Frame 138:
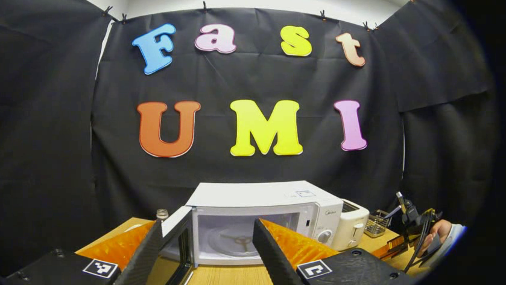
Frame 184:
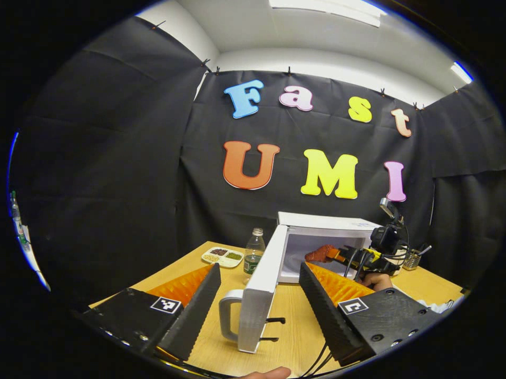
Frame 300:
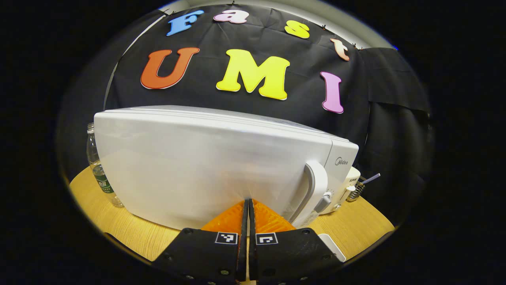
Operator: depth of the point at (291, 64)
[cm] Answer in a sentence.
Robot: In camera coordinates, the point at (291, 64) has a depth of 53.6 cm.
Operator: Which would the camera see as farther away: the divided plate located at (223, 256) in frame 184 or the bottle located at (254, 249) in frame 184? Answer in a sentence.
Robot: Between the divided plate located at (223, 256) in frame 184 and the bottle located at (254, 249) in frame 184, the object deeper in the scene is the divided plate.
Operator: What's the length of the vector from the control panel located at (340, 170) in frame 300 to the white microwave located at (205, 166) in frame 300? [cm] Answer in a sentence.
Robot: In the real scene, the control panel located at (340, 170) in frame 300 and the white microwave located at (205, 166) in frame 300 are separated by 17.4 cm, point to point.
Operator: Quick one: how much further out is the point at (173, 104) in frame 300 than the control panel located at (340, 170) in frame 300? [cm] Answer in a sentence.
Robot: Compared with the control panel located at (340, 170) in frame 300, the point at (173, 104) in frame 300 is farther from the lens by 33.7 cm.
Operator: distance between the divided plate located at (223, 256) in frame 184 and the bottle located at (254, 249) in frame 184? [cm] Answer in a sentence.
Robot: A string stretched from the divided plate located at (223, 256) in frame 184 to the bottle located at (254, 249) in frame 184 would measure 23.8 cm.
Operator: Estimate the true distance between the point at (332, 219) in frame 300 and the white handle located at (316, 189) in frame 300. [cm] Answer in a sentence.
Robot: The vector from the point at (332, 219) in frame 300 to the white handle located at (316, 189) in frame 300 has a length of 29.1 cm.
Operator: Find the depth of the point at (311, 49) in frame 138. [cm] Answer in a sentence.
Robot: The distance between the camera and the point at (311, 49) in frame 138 comes out to 98.8 cm.
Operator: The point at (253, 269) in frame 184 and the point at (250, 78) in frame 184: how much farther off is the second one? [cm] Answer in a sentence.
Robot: Compared with the point at (253, 269) in frame 184, the point at (250, 78) in frame 184 is farther from the lens by 53.5 cm.
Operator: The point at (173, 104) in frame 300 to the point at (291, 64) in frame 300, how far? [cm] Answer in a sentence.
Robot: A straight line from the point at (173, 104) in frame 300 to the point at (291, 64) in frame 300 would be 65.1 cm long.
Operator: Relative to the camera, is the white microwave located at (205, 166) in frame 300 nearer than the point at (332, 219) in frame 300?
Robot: Yes
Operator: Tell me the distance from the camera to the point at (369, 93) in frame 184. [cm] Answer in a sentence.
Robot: From where the picture was taken, the point at (369, 93) in frame 184 is about 87.4 cm away.
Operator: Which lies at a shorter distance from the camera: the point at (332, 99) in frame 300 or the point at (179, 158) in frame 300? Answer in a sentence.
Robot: For the point at (332, 99) in frame 300 versus the point at (179, 158) in frame 300, closer to the camera is the point at (179, 158) in frame 300.
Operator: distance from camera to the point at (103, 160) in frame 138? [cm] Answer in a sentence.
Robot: Measured from the camera, the point at (103, 160) in frame 138 is 74.4 cm away.
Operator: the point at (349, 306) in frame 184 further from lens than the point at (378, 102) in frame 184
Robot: No
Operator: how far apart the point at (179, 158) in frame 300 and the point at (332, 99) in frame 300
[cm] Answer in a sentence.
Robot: The estimated distance from the point at (332, 99) in frame 300 to the point at (179, 158) in frame 300 is 77.8 cm.
